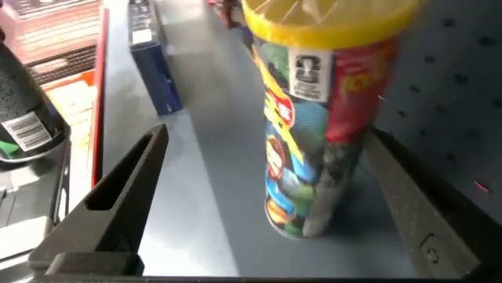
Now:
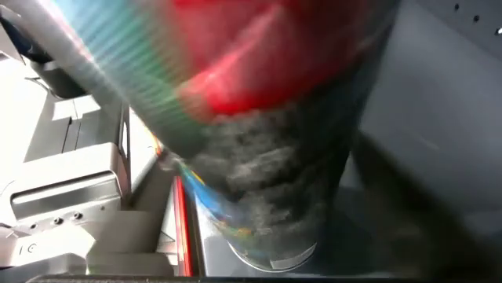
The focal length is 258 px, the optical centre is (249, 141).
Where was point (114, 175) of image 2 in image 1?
hidden
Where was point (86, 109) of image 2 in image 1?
[23, 181]
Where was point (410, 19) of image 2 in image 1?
hidden
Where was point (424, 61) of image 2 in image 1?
hidden
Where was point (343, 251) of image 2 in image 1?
out of view
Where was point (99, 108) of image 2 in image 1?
[37, 179]
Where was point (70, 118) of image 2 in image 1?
[4, 191]
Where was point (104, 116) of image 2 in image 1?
[42, 187]
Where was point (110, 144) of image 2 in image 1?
[45, 218]
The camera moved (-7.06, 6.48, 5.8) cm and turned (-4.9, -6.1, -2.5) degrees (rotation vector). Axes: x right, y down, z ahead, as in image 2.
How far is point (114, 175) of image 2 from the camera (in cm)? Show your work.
Match in image 1: hidden, so can't triangulate
Depth by eye ≈ 36.3 cm
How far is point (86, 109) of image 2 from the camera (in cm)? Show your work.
Match in image 1: (23, 181)
Lens distortion: small
Without the rotation = (23, 181) rotated by (4.9, 6.1, 2.5) degrees = (68, 148)
Disparity in y = 148 − 109 = 39 px
Pixels from centre = 148 − 141 = 7 px
Depth = (focal length × move down − pixels from centre × move ahead) ÷ disparity = (258 × 6.48 − 7 × 5.8) ÷ 39 = (1671.84 − 40.6) ÷ 39 = 1631.24 ÷ 39 = 41.8 cm
